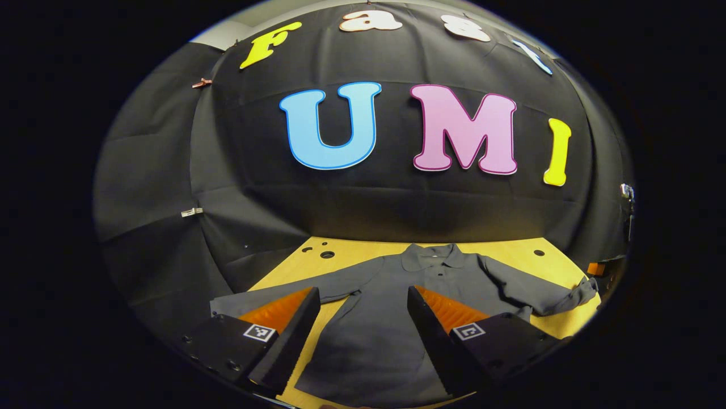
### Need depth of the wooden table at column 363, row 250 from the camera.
About 690 mm.

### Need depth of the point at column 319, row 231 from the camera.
About 744 mm.

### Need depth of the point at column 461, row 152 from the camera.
About 459 mm.

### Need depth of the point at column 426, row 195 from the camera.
About 554 mm.

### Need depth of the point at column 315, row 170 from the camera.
About 586 mm.

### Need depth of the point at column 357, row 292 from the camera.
About 436 mm.

